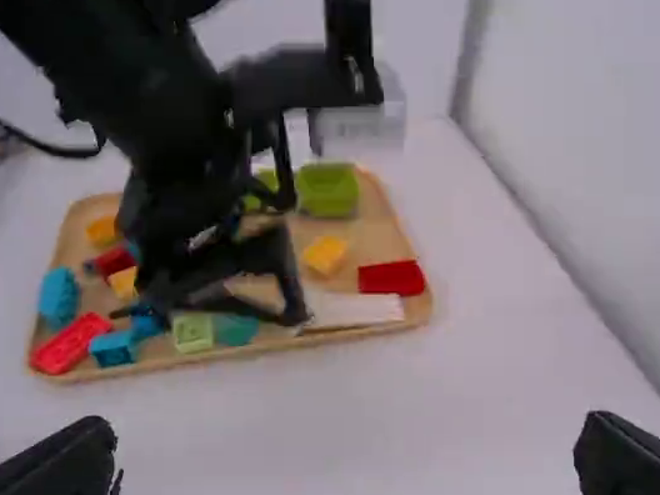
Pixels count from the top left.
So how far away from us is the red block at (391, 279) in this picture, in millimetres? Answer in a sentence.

From where the picture was taken, the red block at (391, 279) is about 499 mm away.

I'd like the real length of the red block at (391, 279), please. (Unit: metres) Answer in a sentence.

The longest measurement of the red block at (391, 279) is around 0.069 m.

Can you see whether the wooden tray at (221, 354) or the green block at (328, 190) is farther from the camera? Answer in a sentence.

Of the wooden tray at (221, 354) and the green block at (328, 190), the one farther from the camera is the green block.

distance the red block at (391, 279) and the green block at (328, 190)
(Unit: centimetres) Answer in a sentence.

The distance from the red block at (391, 279) to the green block at (328, 190) is 16.4 cm.

